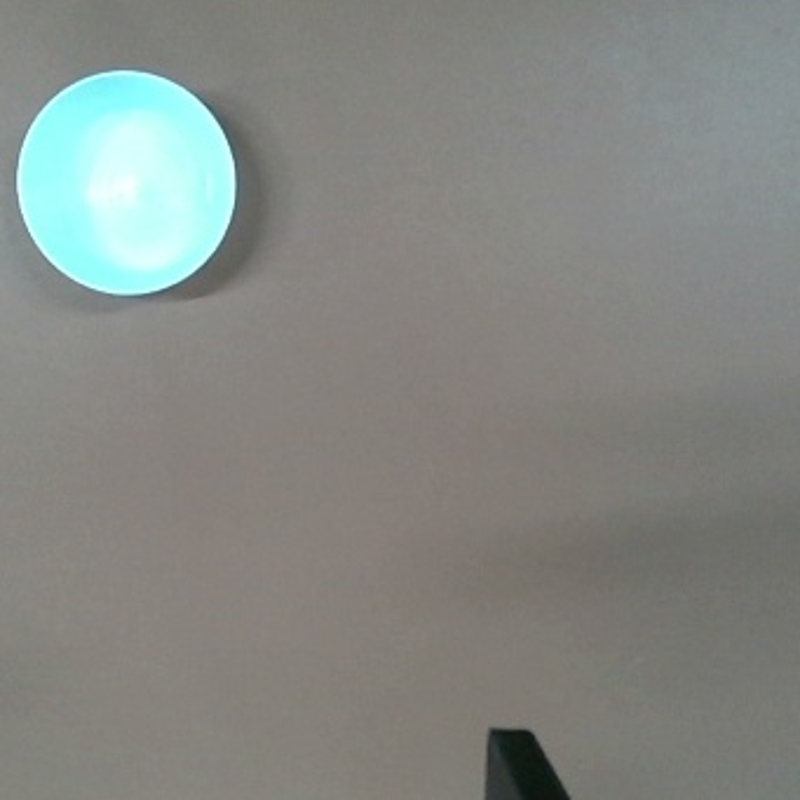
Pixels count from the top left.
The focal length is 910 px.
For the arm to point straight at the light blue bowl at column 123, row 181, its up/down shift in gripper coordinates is 15 centimeters up.
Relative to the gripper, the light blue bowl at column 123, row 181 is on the left.
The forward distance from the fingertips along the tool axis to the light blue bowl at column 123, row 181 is 39 centimeters.
